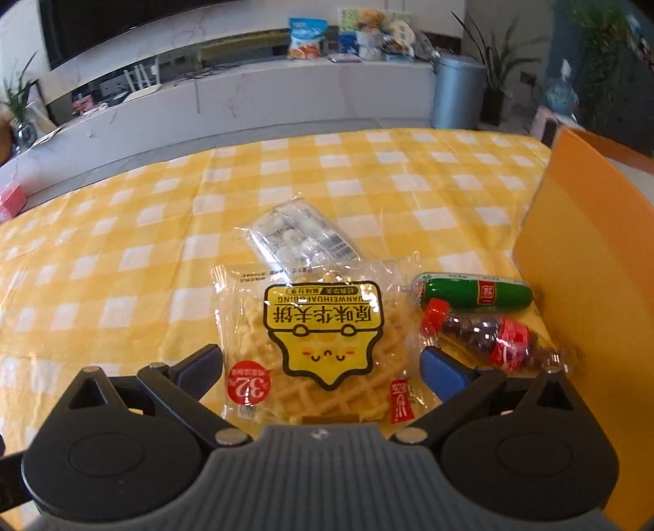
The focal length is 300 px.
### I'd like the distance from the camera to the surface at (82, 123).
41.4in

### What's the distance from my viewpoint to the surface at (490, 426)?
2.2in

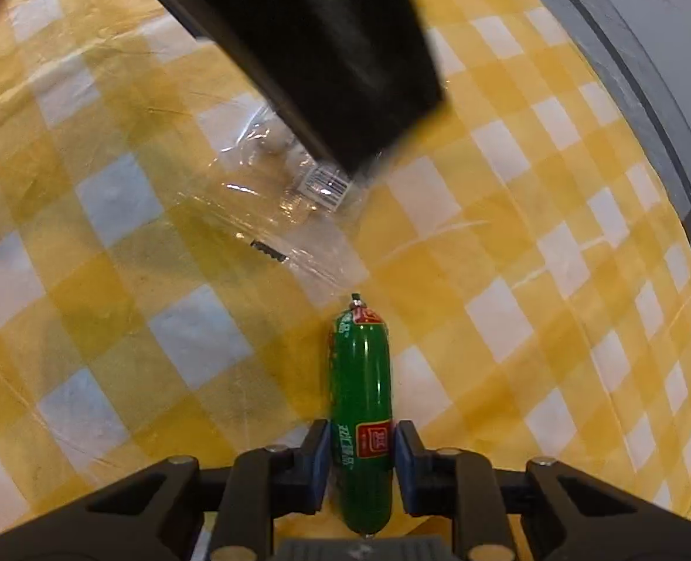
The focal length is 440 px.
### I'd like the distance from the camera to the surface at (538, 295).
8.5in

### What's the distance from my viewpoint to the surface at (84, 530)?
2.1in

